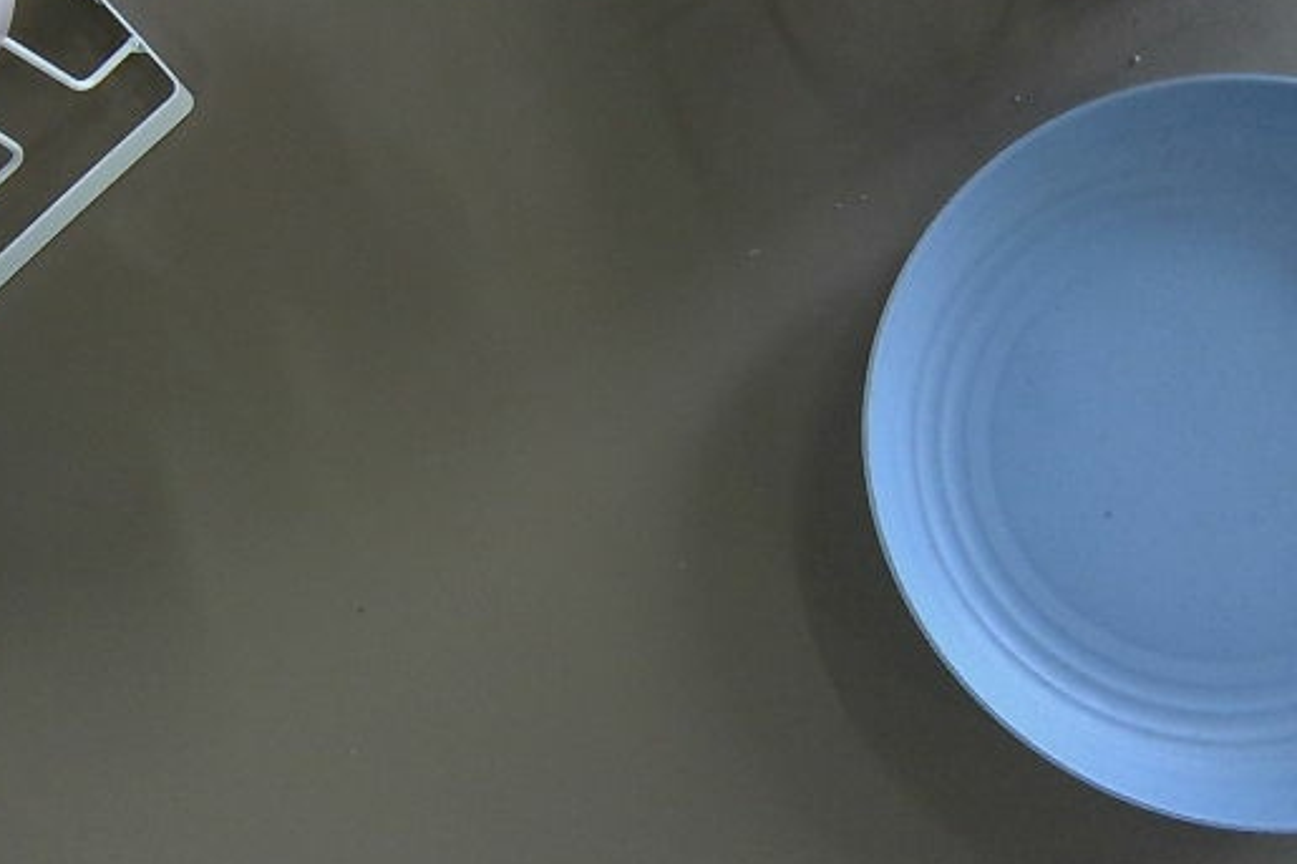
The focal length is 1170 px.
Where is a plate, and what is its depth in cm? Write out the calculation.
Location: (1081, 384)
Edges: (1080, 107), (1080, 777)
Size in pixels = 777 - 107 = 670 px
Actual size ≈ 20.2 cm
Distance from the camera = focal length × actual size / size in pixels = 1170 × 20.2 / 670 = 35.3 cm
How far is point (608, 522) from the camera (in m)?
0.388
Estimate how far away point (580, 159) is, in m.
0.402
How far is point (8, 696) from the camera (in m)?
0.401
